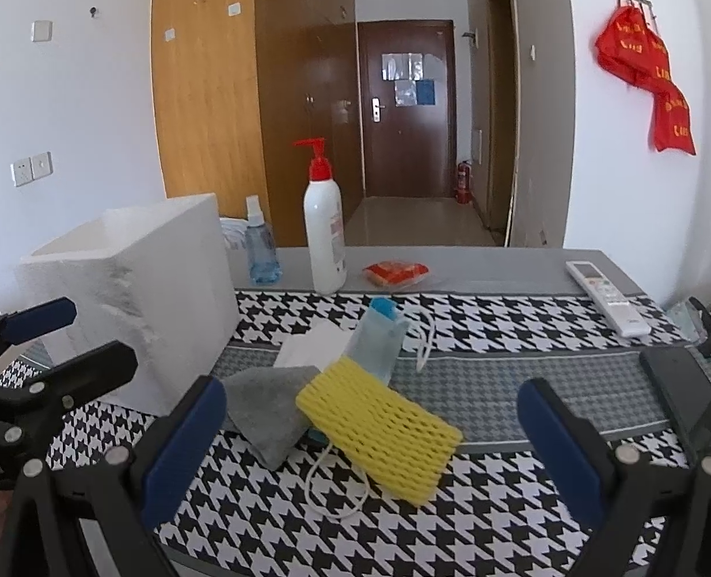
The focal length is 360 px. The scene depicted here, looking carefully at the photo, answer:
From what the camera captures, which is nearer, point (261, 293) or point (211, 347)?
point (211, 347)

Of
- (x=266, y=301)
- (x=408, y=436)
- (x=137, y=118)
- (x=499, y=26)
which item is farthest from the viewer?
(x=499, y=26)

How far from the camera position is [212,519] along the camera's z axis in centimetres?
19.2

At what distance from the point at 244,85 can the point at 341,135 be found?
160.3 centimetres

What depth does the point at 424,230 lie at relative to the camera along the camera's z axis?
2833mm

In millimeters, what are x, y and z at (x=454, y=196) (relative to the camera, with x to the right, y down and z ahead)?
(1105, -1030, 3755)

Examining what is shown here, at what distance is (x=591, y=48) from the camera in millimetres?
855

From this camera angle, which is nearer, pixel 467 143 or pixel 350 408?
pixel 350 408

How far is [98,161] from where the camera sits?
3.583 feet

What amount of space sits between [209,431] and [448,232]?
9.402 ft

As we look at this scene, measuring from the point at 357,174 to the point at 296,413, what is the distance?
3.549m

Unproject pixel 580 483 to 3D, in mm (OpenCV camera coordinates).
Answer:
(52, 47, 61)

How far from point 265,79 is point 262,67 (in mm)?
61

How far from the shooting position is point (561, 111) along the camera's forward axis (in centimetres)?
112.2

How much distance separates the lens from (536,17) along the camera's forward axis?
3.737ft

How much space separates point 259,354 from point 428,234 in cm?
254.9

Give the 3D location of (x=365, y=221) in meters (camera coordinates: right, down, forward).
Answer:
(0.086, -0.595, 3.118)

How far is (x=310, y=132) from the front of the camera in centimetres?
197.5

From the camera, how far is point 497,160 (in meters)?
2.483

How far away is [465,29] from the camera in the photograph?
2.842 metres

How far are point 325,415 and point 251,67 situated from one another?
4.862ft

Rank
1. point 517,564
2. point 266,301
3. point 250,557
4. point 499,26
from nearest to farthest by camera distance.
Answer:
point 517,564 < point 250,557 < point 266,301 < point 499,26

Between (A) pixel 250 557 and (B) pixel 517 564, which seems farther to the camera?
(A) pixel 250 557
